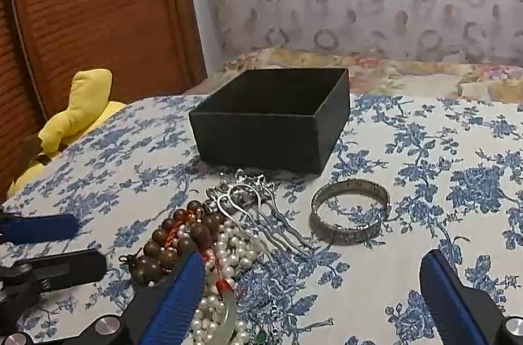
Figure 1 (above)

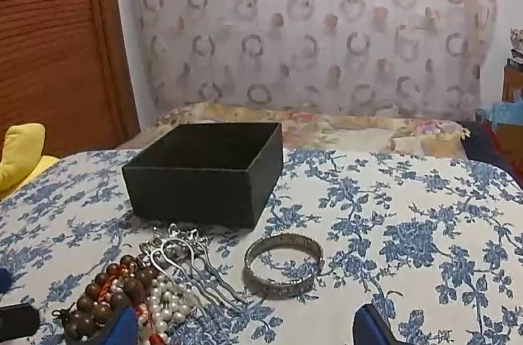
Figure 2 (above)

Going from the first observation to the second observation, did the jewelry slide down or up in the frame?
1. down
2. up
1.
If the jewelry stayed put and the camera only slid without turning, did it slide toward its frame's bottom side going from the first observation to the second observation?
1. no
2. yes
1.
